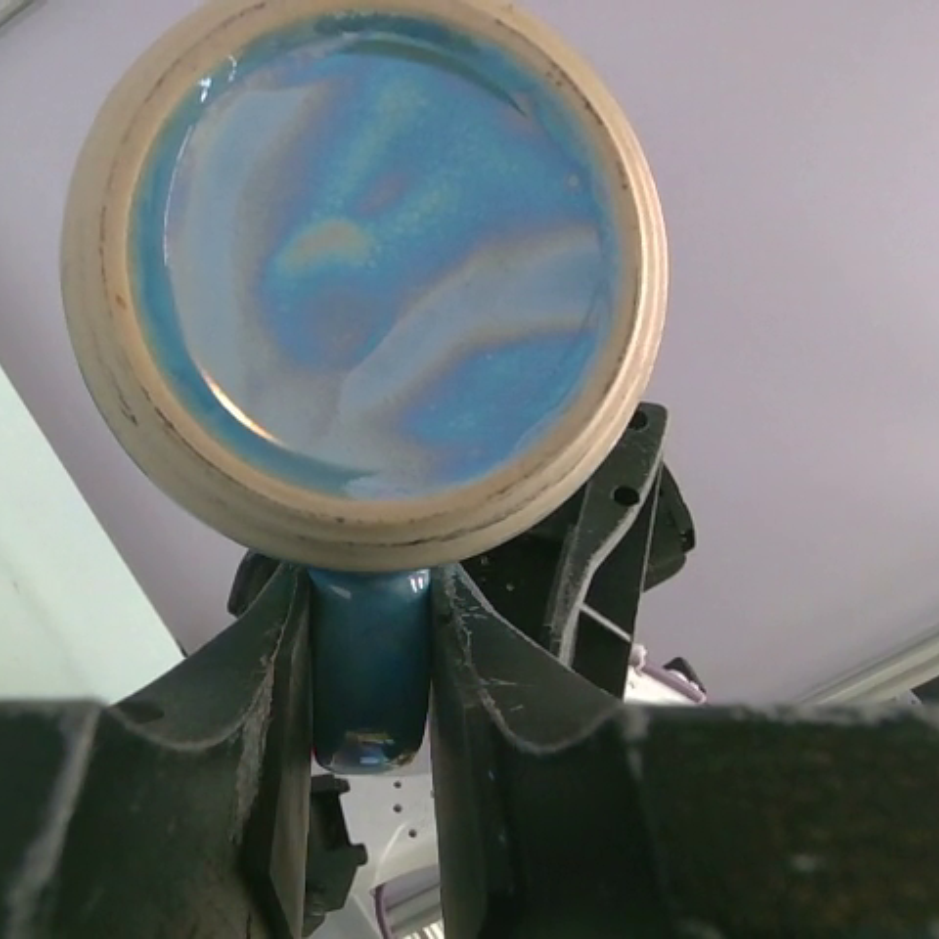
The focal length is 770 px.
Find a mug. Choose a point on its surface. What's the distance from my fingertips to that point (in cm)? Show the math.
Where the fingertips would meet: at (372, 566), depth: about 14.9 cm
Mug: at (364, 243), depth: about 10.4 cm
Ahead = object depth - fingertip depth = 10.4 - 14.9 = -4.5 cm
Right of the fingertips: about -0.1 cm
Down from the fingertips: about -4.9 cm
Total distance = sqrt(ahead^2 + right^2 + down^2) = sqrt((-4.5)^2 + (-0.1)^2 + (-4.9)^2) = 6.7 cm
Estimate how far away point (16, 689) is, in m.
0.521
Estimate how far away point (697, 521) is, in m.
0.766
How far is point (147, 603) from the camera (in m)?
0.742
